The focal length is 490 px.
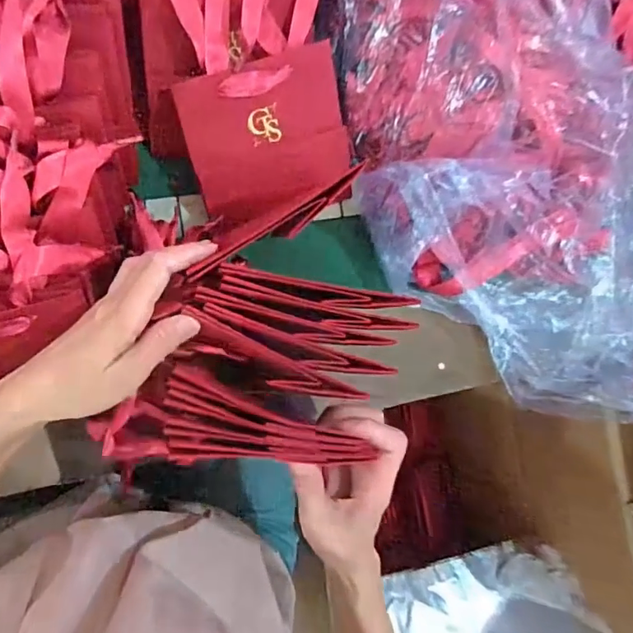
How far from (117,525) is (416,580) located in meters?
0.529

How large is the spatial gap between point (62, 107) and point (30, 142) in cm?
3.8

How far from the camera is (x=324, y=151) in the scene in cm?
43.9

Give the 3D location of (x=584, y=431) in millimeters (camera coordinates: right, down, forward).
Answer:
(404, 175, 837)

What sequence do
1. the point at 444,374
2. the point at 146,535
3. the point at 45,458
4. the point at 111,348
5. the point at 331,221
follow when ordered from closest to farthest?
the point at 111,348 → the point at 146,535 → the point at 45,458 → the point at 331,221 → the point at 444,374

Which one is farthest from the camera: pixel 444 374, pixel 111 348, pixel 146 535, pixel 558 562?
pixel 558 562

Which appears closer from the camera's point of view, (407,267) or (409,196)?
(409,196)

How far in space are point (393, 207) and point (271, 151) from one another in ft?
0.385

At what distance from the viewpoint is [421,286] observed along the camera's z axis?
491 mm

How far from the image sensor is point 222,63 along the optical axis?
0.385m

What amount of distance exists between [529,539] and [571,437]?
190 mm

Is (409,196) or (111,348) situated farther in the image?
(409,196)

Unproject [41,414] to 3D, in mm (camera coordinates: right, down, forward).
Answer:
(-164, 57, 267)

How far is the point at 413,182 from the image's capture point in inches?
15.37

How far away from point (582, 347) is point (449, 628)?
471 millimetres

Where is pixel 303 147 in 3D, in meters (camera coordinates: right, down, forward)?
(-0.016, -0.152, 0.433)

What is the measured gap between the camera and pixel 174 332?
1.018ft

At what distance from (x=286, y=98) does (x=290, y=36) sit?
0.047 metres

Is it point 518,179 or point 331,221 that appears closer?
point 518,179

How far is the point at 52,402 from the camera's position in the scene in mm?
269

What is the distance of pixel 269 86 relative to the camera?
40.2 centimetres

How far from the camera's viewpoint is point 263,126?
0.415 meters

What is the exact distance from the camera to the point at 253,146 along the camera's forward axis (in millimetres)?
419
